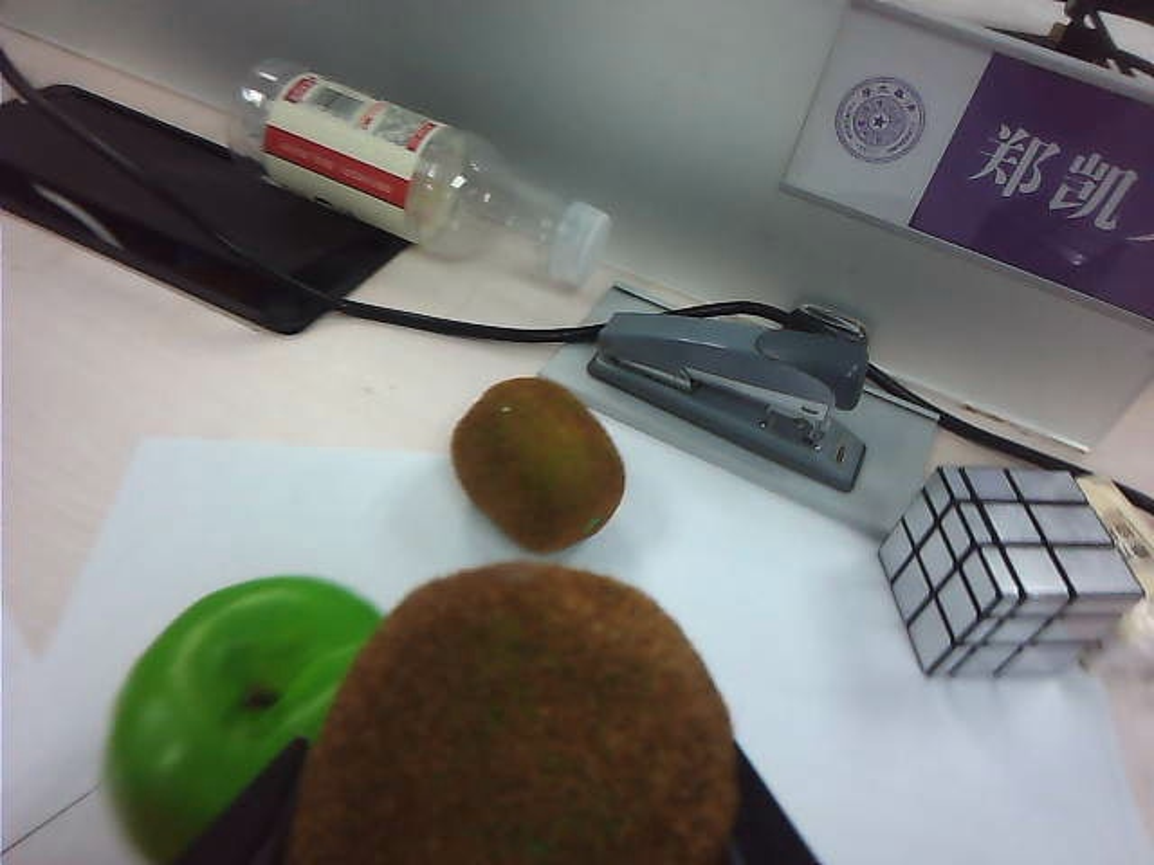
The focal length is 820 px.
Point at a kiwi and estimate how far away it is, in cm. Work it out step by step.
Position in the image: (531, 719)
Edges: (330, 713), (725, 713)
Size in pixels = 725 - 330 = 395 px
True size ≈ 4.1 cm
Depth = focal length · true size / size in pixels = 820 · 4.1 / 395 = 8.5 cm
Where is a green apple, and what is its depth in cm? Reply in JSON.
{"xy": [238, 680], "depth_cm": 20.6}
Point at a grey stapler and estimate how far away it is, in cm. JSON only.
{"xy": [763, 388], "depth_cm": 36.4}
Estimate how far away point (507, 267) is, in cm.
45.4
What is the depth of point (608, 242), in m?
0.461
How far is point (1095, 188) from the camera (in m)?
0.332
